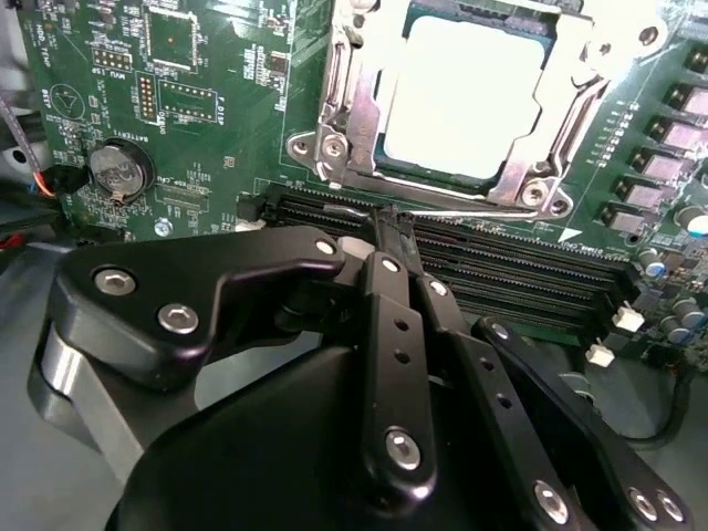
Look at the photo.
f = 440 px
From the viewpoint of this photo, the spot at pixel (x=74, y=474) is 4.6 in away.
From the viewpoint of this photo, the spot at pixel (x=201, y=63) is 5.6 in away.
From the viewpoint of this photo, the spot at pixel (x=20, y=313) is 6.1 in away.
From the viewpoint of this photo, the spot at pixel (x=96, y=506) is 4.4 in away.
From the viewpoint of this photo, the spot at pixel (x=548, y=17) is 4.7 in away.
